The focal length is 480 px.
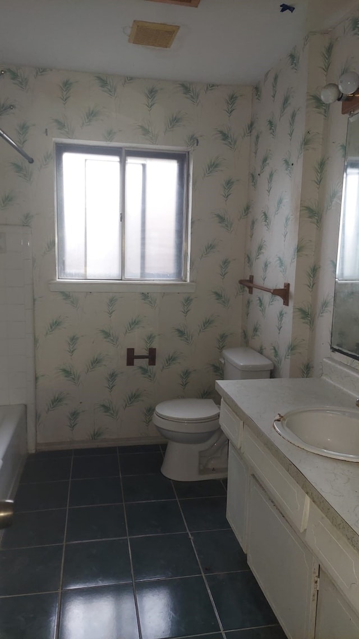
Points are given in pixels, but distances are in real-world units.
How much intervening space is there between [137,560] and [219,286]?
1.78 metres

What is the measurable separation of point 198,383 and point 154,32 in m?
2.11

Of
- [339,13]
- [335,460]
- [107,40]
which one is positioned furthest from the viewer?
[107,40]

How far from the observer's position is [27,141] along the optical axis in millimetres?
2863

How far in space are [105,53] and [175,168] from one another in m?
0.84

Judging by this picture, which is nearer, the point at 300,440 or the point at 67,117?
the point at 300,440

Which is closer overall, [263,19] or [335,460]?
[335,460]

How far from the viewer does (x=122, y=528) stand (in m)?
2.34

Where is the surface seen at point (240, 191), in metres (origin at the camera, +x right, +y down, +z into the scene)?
(0.41, -0.85, 3.17)

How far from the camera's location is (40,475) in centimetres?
283

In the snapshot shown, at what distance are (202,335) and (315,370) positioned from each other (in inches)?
40.8

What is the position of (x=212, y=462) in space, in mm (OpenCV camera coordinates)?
(196, 854, 2859)

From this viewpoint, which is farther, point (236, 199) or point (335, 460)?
point (236, 199)

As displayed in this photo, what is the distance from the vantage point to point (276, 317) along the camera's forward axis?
2691mm

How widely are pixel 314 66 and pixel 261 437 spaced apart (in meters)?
1.75

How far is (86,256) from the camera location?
312cm

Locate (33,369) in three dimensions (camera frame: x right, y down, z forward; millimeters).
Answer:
(-934, 317, 3057)

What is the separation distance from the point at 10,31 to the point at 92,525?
2.43 metres

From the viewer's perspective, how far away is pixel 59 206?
3051mm

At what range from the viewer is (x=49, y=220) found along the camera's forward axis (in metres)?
2.96

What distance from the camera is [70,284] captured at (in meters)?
3.02

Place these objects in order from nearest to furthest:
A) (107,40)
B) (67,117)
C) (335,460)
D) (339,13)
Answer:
(335,460) → (339,13) → (107,40) → (67,117)

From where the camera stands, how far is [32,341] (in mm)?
3029
